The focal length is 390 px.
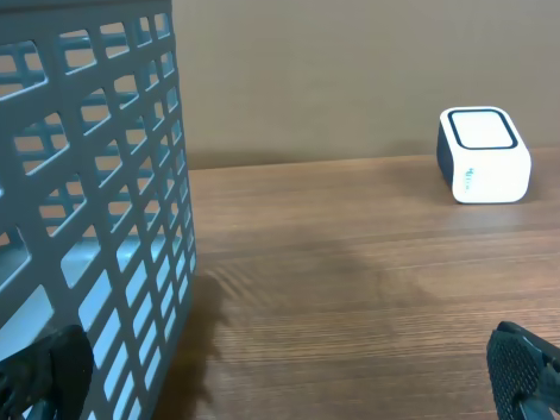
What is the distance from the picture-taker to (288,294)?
1.193 ft

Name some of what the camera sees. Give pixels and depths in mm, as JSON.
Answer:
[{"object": "basket wall", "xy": [55, 173], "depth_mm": 143}, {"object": "scanner", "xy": [484, 155], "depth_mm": 447}]

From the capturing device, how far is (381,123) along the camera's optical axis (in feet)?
1.956

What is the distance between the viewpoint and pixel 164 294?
281 mm

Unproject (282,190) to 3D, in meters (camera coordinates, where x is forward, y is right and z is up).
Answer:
(0.545, 0.004, 0.027)

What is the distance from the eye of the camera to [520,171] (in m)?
0.443

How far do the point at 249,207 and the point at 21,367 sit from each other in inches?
17.39

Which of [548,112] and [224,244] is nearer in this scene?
[224,244]

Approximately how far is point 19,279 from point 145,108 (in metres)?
0.136

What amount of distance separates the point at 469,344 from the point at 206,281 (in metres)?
0.243

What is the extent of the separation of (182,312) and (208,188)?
0.269m

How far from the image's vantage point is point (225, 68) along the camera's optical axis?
561 millimetres

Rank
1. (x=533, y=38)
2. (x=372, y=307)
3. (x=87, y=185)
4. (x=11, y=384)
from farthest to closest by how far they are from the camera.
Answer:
(x=533, y=38)
(x=372, y=307)
(x=87, y=185)
(x=11, y=384)

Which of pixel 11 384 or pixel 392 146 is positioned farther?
pixel 392 146

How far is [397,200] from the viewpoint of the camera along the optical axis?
494 mm

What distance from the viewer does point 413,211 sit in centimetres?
46.8

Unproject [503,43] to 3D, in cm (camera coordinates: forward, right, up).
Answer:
(53.1, 31.7, 23.6)

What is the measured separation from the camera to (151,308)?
0.253m
